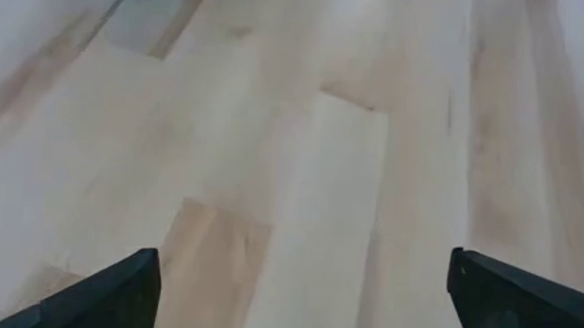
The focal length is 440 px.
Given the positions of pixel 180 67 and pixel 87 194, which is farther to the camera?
pixel 180 67

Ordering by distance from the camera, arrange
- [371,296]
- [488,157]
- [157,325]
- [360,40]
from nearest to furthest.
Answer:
[157,325] → [371,296] → [488,157] → [360,40]

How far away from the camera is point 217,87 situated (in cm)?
23.9

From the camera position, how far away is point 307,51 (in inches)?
10.68

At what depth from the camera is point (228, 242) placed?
186 mm

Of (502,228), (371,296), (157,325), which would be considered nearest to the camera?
(157,325)

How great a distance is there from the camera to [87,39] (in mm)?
243

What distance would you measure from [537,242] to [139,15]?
9.97 inches

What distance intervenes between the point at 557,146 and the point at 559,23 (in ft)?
0.439

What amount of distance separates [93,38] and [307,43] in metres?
0.126

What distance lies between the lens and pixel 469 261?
0.099 m

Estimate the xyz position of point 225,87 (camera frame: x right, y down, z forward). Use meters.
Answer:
(-0.037, -0.042, 0.240)

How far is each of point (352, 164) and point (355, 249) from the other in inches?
1.91

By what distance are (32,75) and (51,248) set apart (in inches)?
4.04

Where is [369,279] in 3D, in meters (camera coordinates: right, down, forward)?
(0.033, 0.050, 0.188)

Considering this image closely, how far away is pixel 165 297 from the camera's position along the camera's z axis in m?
0.167

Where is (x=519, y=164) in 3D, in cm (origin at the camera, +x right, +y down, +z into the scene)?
(12.6, 0.0, 24.7)

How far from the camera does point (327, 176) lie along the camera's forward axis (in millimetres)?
217

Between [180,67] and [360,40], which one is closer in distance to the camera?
[180,67]

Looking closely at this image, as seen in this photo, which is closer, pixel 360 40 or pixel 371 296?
pixel 371 296

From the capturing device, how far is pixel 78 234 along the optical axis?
0.175 metres

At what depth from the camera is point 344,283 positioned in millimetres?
185

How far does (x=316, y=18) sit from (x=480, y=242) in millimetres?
173
